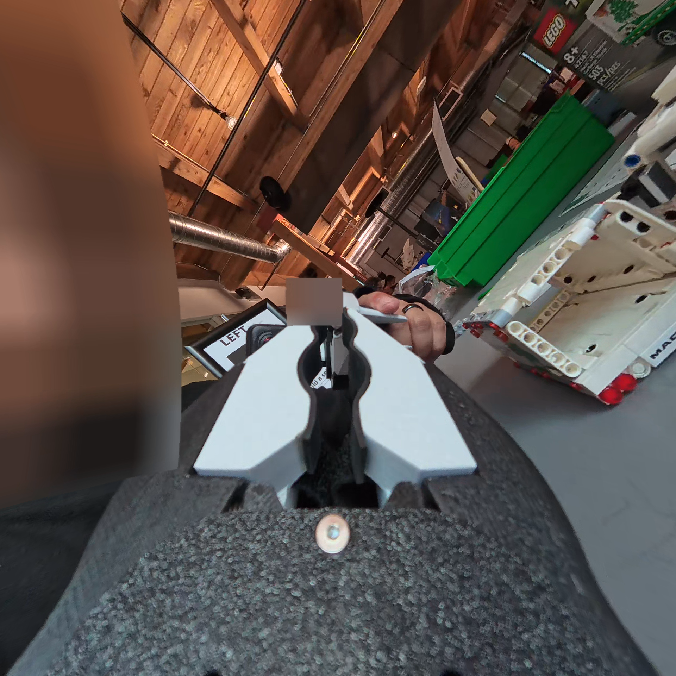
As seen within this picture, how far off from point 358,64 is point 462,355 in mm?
4724

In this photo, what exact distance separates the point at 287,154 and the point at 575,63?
428.3cm

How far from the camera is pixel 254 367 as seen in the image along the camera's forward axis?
0.093 m

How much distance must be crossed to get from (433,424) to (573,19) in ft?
1.768

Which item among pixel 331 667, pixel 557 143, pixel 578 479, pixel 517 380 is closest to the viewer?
pixel 331 667

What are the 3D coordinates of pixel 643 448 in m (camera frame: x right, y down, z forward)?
(0.119, 0.043, 0.110)

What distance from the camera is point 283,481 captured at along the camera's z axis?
70 millimetres

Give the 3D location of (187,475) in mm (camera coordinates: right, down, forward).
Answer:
(-33, 31, 63)

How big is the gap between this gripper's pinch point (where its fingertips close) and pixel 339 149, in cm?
444.8

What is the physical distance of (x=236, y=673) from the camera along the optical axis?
0.119 feet

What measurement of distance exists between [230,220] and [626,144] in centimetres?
453.5

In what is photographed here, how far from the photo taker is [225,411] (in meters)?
0.078

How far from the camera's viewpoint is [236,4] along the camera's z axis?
85.08 inches

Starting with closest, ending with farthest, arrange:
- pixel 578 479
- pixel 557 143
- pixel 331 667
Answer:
pixel 331 667 → pixel 578 479 → pixel 557 143

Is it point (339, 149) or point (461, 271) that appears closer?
point (461, 271)

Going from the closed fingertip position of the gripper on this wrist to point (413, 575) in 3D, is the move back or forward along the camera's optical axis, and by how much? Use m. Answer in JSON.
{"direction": "back", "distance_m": 0.108}

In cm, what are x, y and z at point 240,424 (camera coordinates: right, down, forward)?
(-2.6, 2.3, 7.4)

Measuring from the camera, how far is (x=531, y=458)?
15.3 cm

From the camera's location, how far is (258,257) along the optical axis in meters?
3.903

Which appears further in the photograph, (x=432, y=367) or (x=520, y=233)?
(x=520, y=233)

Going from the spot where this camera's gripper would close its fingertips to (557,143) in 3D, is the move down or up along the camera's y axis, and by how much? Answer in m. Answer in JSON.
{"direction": "up", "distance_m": 0.274}

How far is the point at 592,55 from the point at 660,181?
0.412 metres

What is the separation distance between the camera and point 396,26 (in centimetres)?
343.8

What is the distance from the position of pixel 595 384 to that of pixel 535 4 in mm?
8045

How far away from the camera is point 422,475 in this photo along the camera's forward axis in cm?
6.3

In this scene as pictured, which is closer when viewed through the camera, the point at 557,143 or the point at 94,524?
the point at 94,524

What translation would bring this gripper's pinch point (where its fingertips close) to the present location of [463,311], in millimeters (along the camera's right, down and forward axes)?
(223, -32, 349)
